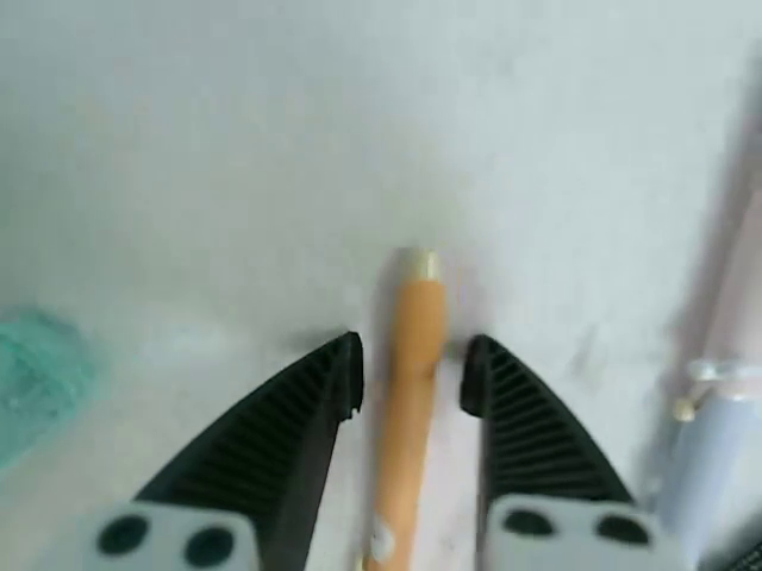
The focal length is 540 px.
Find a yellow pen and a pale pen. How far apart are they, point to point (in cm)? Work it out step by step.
Yellow pen: at (411, 345), depth ≈ 11.9 cm
Pale pen: at (716, 416), depth ≈ 12.4 cm
Offset across the image ≈ 7.2 cm
Depth offset = 12.4 - 11.9 = 0.5 cm
Straight-line distance = sqrt(offset across the image^2 + depth offset^2) = sqrt(7.2^2 + 0.5^2) = 7.2 cm
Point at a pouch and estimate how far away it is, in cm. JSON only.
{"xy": [36, 368], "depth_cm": 12.5}
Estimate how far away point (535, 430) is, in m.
0.102
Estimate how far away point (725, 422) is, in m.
0.124
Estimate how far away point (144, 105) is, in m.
0.105
